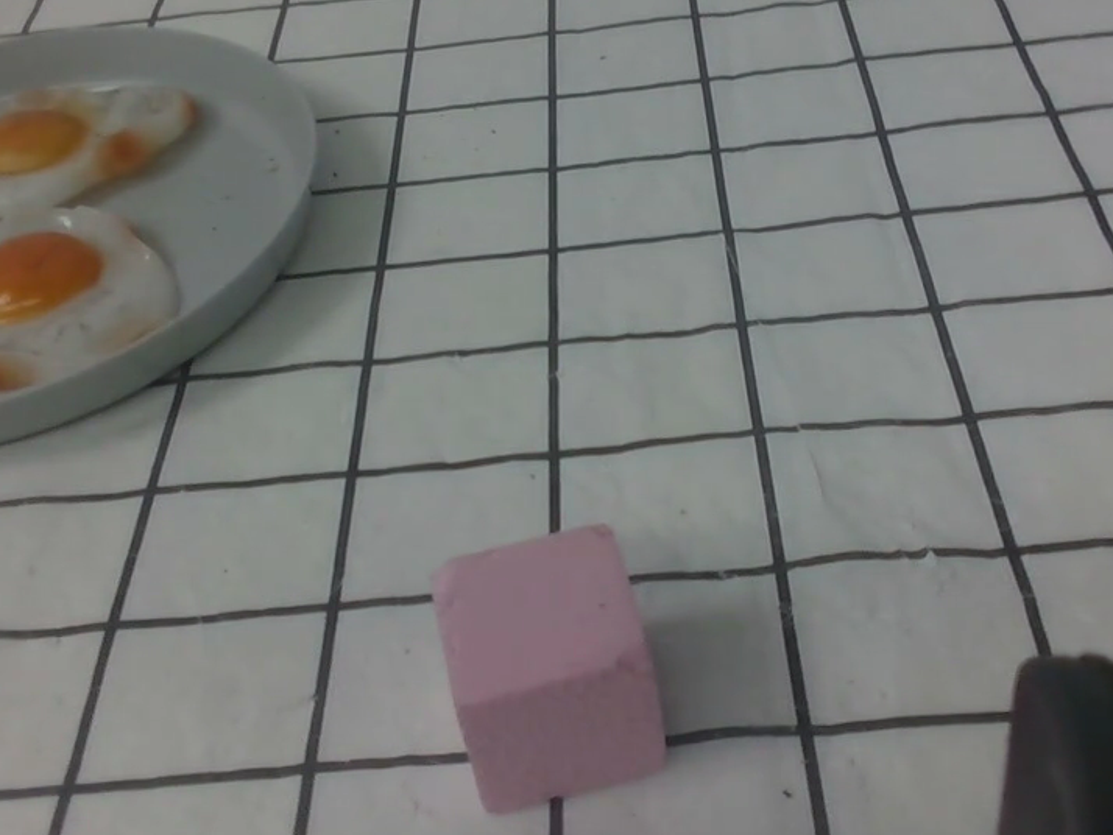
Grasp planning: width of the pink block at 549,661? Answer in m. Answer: About 0.035 m, judging by the image.
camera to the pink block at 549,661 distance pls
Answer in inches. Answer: Looks like 9.6 in.
